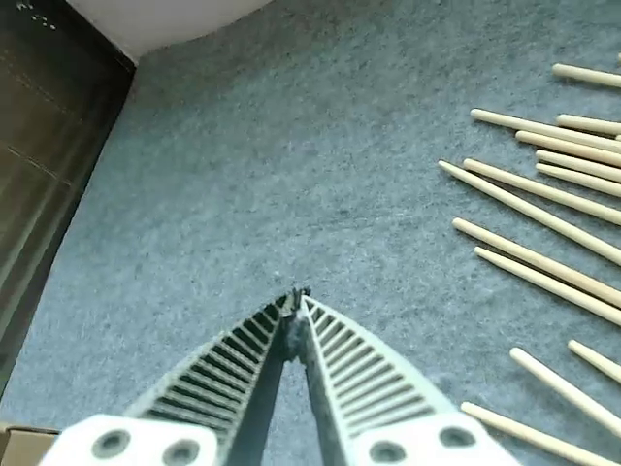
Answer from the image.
Q1. What depth does the camera see point column 351, row 296 at, in cm? No need to be exact. Don't use digits.
A1. Twenty-five centimetres

Q2. distance from camera to point column 347, row 106, in cm? No need to be exact. Don't use digits.
A2. Thirty-two centimetres

Q3. i need the depth for point column 448, row 102
[cm] No need to be exact. Don't use digits.
A3. Twenty-seven centimetres

Q4. Which one's nearer, point column 212, row 390 or point column 99, row 233?
A4. Point column 212, row 390

Q5. Who is nearer to the camera, point column 246, row 374 or point column 592, row 50?
A5. Point column 246, row 374

Q6. Tell me the distance between point column 99, row 233 and point column 592, row 50. [cm] No need to be exact. Don't use digits.
A6. Forty-three centimetres

